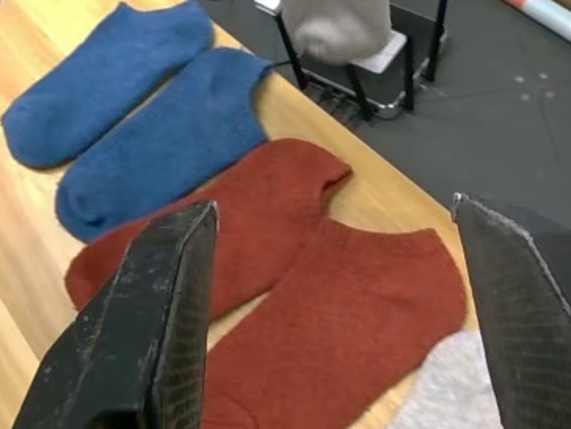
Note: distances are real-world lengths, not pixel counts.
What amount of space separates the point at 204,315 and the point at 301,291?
0.888 feet

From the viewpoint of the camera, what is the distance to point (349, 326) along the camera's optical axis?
349 millimetres

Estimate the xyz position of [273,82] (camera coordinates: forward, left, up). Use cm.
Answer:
(43.4, 0.9, 9.5)

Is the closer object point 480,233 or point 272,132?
point 480,233

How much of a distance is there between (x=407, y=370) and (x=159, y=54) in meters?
0.29

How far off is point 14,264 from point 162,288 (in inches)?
14.61

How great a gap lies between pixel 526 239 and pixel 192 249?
0.04 metres

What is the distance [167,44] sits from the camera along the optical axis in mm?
460

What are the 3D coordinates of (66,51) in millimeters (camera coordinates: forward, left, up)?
(485, 178, 132)

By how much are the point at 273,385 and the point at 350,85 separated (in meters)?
0.85

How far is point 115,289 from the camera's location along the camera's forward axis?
73 mm

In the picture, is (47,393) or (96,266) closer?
(47,393)

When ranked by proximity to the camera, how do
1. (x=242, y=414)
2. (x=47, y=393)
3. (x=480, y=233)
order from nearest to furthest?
(x=47, y=393), (x=480, y=233), (x=242, y=414)

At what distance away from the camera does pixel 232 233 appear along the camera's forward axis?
1.248 feet

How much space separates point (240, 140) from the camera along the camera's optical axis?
41.1cm

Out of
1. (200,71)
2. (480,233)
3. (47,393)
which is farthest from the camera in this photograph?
(200,71)

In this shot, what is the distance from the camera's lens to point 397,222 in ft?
1.22

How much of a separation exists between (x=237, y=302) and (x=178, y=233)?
283mm

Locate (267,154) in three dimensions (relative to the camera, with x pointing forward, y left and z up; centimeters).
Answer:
(40.0, 1.2, 3.9)

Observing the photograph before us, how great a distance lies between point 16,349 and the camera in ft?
1.24

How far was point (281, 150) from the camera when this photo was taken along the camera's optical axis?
0.40 meters

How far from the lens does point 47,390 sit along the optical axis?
0.06 m
